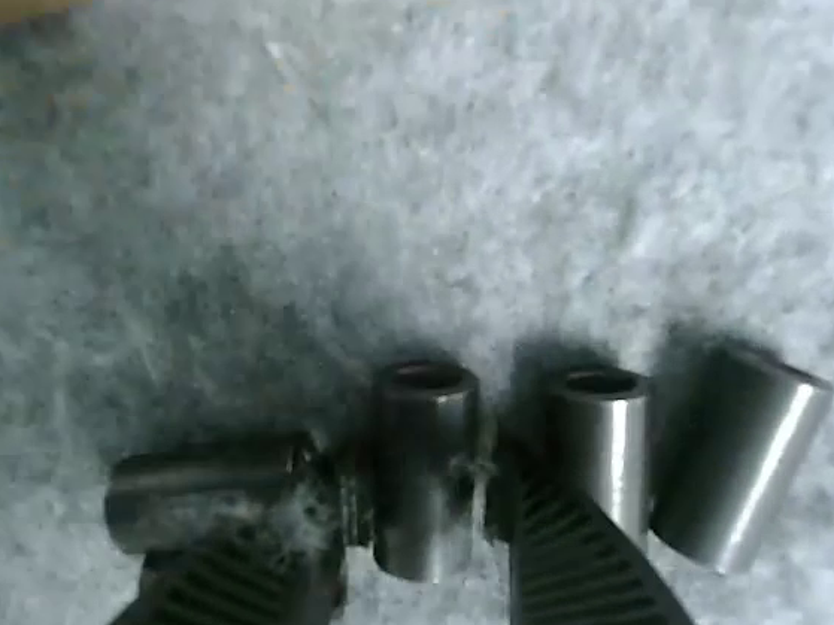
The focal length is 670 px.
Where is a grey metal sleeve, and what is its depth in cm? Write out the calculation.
Position in the image: (746, 437)
Endpoints: (688, 555), (780, 361)
Size in pixels = sqrt((780 - 688)^2 + (555 - 361)^2) = 215 px
Actual size ≈ 3.3 cm
Depth = focal length * actual size / size in pixels = 670 * 3.3 / 215 = 10.3 cm
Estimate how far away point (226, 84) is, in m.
0.108
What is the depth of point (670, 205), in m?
0.107
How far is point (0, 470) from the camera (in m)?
0.126
